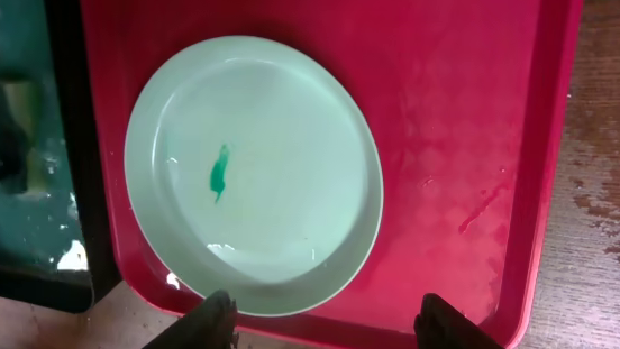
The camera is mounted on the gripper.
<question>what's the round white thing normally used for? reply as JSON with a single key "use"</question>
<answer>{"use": "serving or eating food"}</answer>
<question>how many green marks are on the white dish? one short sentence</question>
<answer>There is one green mark on it.</answer>
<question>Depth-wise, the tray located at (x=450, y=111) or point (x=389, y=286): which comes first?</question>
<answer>tray located at (x=450, y=111)</answer>
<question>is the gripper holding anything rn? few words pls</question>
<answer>Nothing, it's empty</answer>
